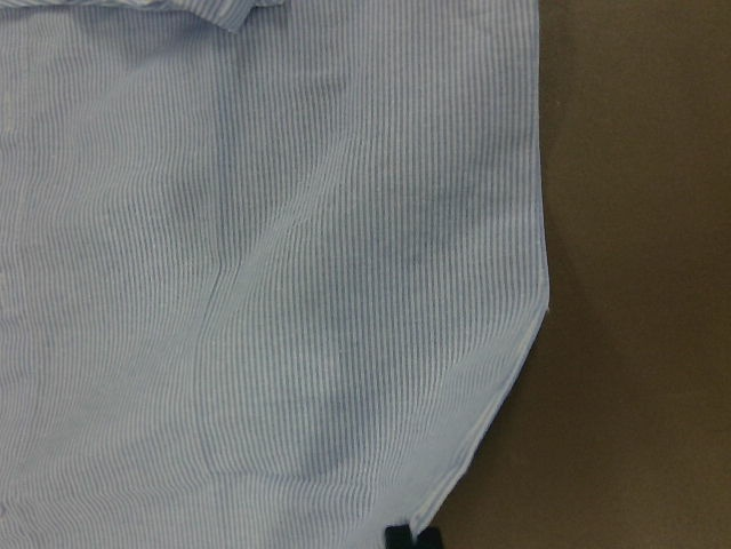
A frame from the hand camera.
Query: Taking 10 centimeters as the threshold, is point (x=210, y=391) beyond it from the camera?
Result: Yep
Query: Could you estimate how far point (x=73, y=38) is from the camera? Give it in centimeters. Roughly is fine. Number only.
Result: 26
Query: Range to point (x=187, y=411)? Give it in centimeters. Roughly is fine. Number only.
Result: 23
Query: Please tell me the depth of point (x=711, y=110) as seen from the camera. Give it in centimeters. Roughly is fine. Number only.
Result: 21
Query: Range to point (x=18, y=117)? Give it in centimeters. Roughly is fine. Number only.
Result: 27
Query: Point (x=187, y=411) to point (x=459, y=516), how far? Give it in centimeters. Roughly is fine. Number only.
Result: 12
